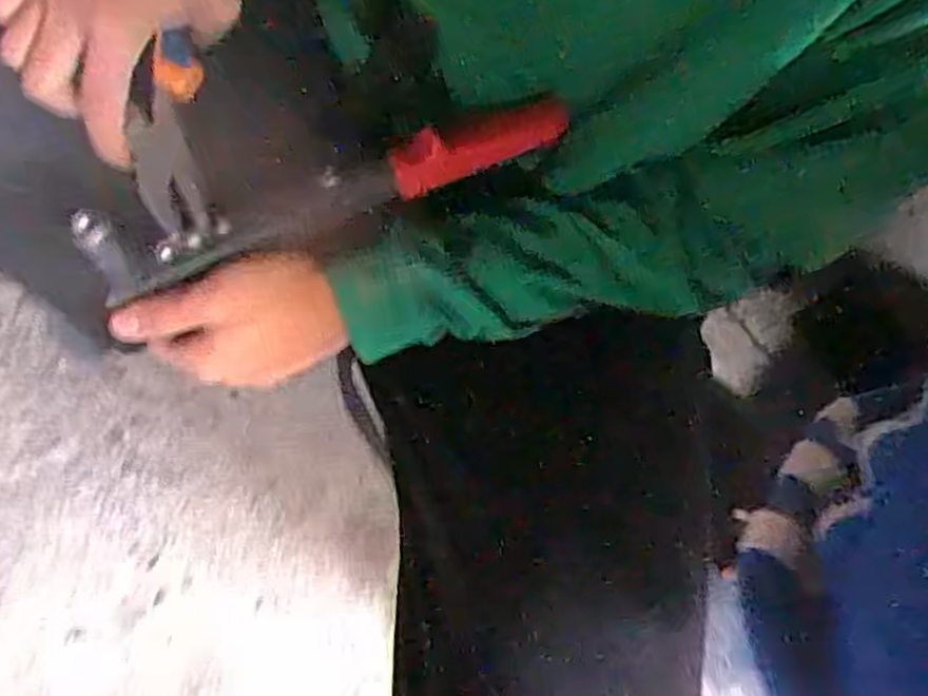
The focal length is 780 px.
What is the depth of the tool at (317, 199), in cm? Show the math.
Edges: (91, 262), (558, 99)
True span parallel to the image plane ≈ 25.1 cm
Span in the image = √((558 - 91)² + (262 - 99)²) = 495 px
Distance = focal length · true span / span in the image = 780 · 25.1 / 495 = 39.6 cm
